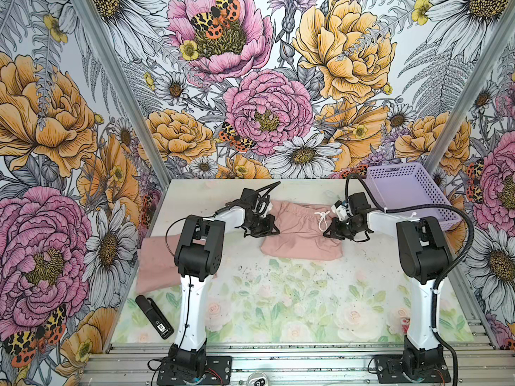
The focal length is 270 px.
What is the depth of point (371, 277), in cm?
94.1
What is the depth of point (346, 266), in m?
0.965
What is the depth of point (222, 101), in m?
0.981
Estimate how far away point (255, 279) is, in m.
0.936
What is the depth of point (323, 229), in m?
1.047
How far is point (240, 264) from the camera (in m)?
0.967
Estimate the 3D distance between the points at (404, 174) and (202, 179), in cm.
94.1
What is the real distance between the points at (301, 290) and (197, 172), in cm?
72.5
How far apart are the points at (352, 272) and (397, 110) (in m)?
0.628
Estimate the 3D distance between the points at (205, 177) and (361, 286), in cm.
84.0
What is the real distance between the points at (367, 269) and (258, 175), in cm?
63.5
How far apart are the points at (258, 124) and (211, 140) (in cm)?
21.1
